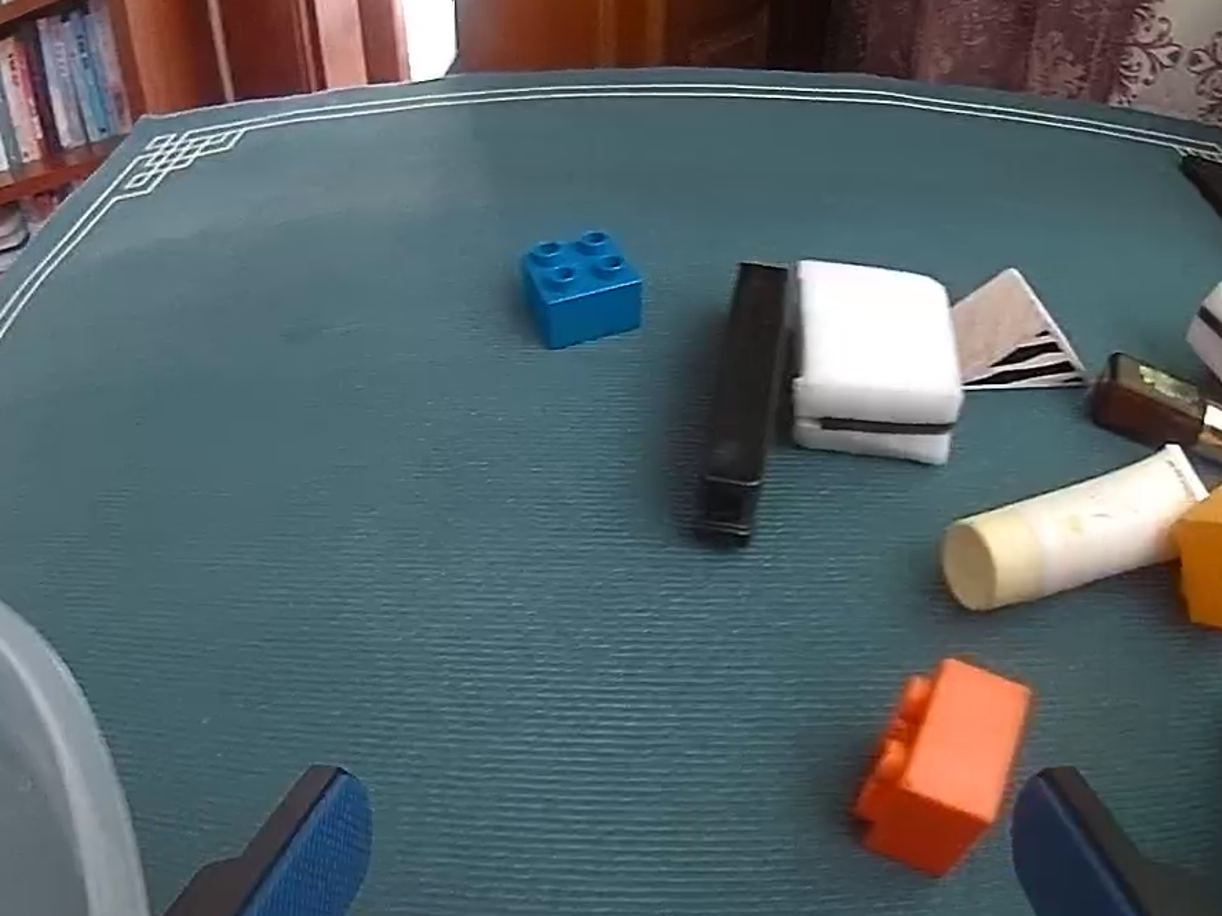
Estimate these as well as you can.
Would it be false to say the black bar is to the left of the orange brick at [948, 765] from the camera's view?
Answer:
no
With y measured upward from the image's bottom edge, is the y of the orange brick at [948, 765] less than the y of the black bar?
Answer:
yes
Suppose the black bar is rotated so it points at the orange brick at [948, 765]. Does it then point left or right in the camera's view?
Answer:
right
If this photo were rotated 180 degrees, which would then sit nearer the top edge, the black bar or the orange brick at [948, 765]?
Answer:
the orange brick
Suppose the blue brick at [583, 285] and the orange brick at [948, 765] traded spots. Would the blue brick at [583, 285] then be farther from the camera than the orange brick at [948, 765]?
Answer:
no
